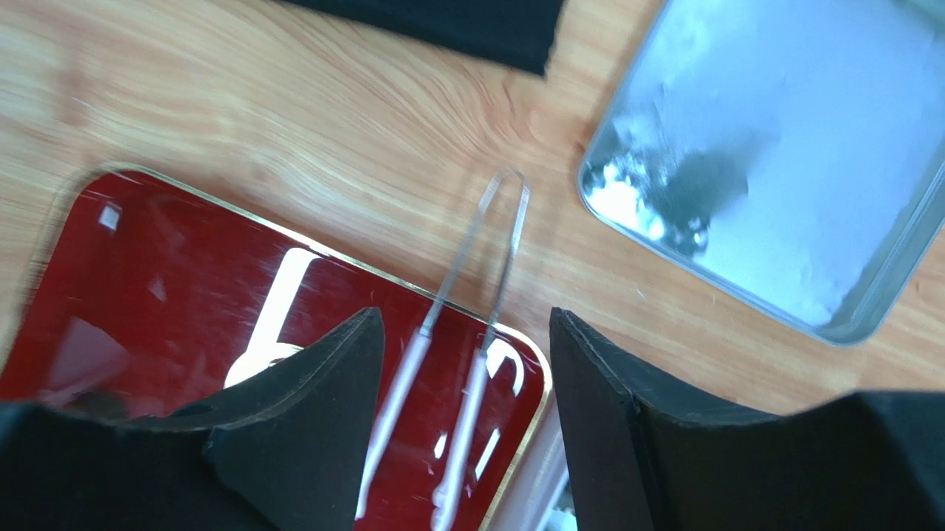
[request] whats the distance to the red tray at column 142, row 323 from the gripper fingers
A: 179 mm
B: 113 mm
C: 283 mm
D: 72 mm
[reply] A
